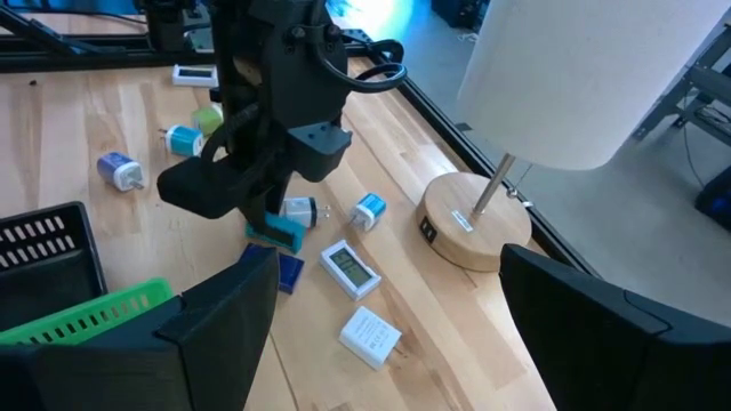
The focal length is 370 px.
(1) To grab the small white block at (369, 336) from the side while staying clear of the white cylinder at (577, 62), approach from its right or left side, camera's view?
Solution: left
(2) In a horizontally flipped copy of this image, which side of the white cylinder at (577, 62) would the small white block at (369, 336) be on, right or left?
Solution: right
